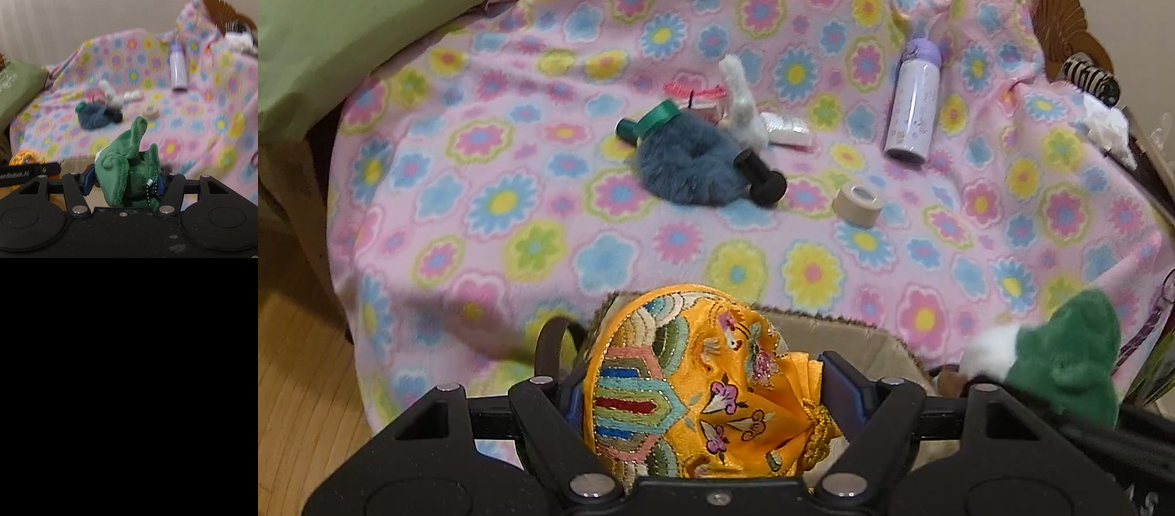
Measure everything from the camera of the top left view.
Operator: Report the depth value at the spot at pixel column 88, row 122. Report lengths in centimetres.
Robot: 43.1 centimetres
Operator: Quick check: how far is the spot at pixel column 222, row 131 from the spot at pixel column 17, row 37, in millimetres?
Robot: 1075 millimetres
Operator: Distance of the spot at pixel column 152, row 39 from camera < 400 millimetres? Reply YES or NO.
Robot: NO
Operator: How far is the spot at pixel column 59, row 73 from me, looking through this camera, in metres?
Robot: 0.667 metres
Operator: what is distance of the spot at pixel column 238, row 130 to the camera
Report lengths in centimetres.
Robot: 22.9 centimetres
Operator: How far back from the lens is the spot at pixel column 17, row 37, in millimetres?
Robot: 565 millimetres
